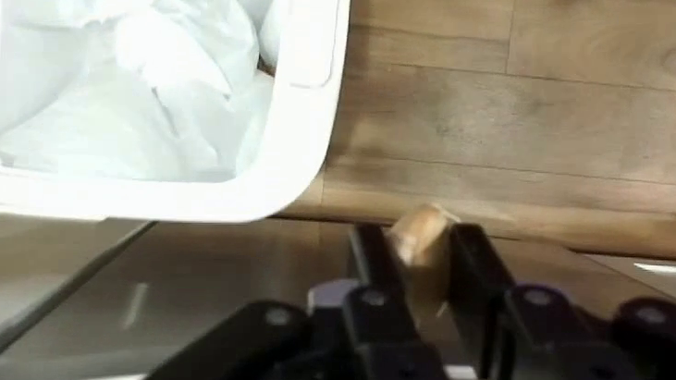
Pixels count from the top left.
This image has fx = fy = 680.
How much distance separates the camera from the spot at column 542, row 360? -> 107 millimeters.
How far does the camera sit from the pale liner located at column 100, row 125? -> 650 millimeters.
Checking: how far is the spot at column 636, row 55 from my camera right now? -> 1153 millimeters.
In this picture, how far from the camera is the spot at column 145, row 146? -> 648 millimeters.
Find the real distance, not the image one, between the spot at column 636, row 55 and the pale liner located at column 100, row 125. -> 893 millimeters.
